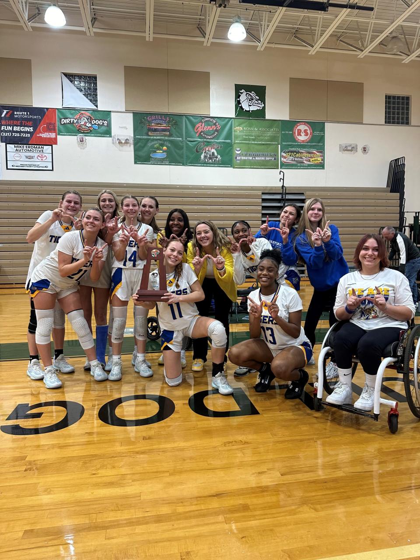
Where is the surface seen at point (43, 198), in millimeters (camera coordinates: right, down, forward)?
(-4158, -2032, 9383)

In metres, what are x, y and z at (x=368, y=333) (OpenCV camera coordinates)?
(0.97, 0.33, 2.30)

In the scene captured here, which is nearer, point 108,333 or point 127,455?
point 127,455

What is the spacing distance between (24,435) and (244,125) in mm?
9827

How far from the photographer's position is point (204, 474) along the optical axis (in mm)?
1865

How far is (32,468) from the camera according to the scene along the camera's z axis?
1.93 m

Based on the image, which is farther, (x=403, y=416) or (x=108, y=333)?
(x=108, y=333)

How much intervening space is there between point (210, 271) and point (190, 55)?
353 inches

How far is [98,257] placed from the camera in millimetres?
2898

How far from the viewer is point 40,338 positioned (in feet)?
9.70

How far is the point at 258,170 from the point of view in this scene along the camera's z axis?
10508mm

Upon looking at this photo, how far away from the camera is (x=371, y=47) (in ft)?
31.0

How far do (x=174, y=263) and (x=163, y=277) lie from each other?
0.17 m

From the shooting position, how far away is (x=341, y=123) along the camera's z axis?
1077 centimetres

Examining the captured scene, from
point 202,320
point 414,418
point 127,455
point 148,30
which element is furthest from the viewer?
point 148,30

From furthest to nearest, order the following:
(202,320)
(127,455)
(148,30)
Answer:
1. (148,30)
2. (202,320)
3. (127,455)

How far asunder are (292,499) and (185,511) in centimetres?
48

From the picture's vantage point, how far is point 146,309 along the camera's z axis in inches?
125

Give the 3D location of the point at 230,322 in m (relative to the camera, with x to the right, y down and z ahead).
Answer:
(0.28, 0.60, 5.27)

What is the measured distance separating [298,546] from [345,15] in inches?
394

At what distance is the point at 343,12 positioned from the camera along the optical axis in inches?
310

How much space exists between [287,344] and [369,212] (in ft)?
30.5

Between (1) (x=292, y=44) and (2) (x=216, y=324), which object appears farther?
(1) (x=292, y=44)
